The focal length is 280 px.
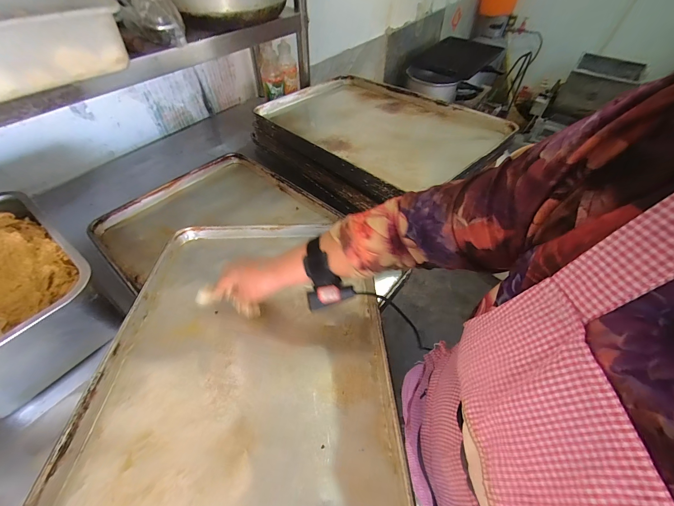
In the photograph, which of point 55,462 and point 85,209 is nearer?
point 55,462

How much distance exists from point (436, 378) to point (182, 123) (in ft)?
3.60

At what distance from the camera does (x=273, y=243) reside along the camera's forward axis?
2.104ft

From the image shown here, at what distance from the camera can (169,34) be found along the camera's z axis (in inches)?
23.62

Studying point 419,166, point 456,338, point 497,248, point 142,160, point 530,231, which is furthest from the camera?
point 456,338

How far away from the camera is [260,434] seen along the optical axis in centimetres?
36.5

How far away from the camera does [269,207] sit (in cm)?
70.3

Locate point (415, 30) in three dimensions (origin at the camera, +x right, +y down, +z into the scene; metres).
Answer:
(0.571, -1.624, 2.071)

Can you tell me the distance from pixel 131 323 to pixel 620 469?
56.2cm

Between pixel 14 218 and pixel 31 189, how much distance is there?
383mm

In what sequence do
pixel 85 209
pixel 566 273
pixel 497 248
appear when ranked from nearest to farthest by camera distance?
pixel 566 273 < pixel 497 248 < pixel 85 209

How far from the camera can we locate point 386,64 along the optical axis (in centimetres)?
171.6

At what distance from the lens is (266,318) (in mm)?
489

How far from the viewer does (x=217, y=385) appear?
1.335 ft

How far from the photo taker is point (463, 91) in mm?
1924

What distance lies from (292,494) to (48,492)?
0.869ft

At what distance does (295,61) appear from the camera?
36.19 inches

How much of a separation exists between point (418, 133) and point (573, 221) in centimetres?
64.4

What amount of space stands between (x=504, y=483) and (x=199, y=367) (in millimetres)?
393

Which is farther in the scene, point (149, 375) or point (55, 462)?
point (149, 375)

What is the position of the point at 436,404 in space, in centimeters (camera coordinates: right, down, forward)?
(12.6, 19.3, 36.2)

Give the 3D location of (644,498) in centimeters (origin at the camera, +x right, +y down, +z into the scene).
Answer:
(15.4, 12.3, 14.3)

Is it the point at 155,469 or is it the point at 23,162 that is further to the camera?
the point at 23,162
